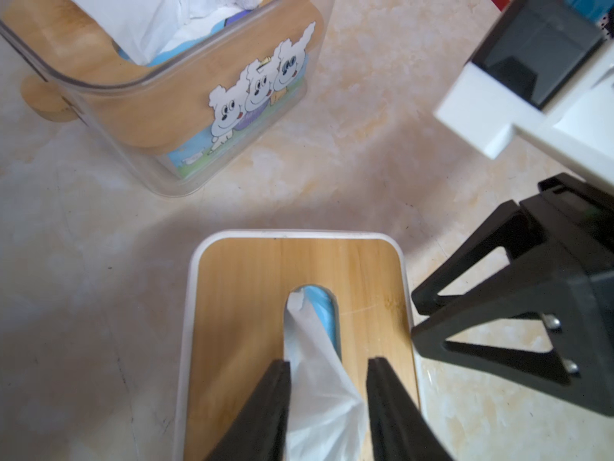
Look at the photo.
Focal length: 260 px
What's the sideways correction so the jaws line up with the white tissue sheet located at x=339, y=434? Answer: right: 0.5 cm
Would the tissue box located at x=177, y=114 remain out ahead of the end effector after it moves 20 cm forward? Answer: nope
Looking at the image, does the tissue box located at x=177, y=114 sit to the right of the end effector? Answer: nope
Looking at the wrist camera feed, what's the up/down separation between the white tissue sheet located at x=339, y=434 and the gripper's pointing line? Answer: down: 4.2 cm
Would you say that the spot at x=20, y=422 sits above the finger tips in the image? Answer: nope
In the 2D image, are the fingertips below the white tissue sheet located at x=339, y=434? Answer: nope
